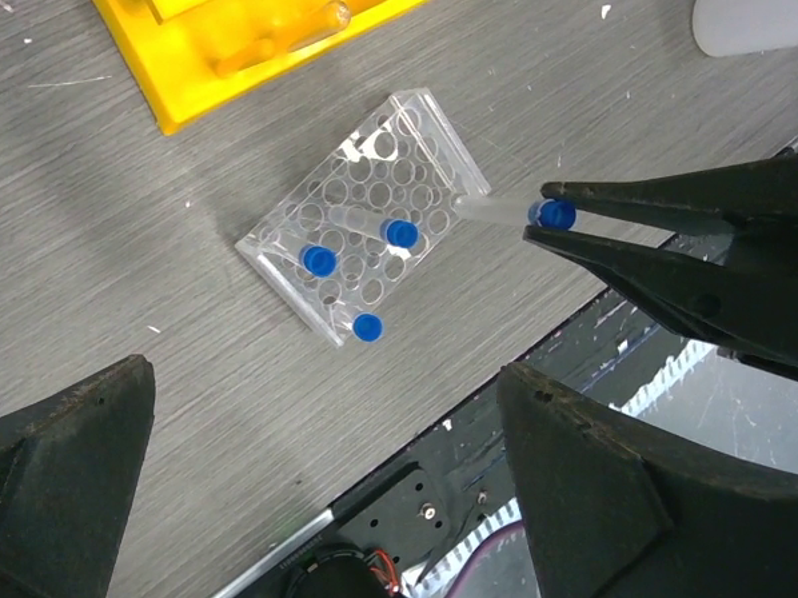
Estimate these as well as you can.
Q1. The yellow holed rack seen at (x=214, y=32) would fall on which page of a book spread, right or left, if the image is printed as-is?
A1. Left

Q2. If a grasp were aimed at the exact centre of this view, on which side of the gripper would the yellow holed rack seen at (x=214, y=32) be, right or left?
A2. Left

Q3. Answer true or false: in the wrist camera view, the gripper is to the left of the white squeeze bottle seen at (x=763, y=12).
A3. True

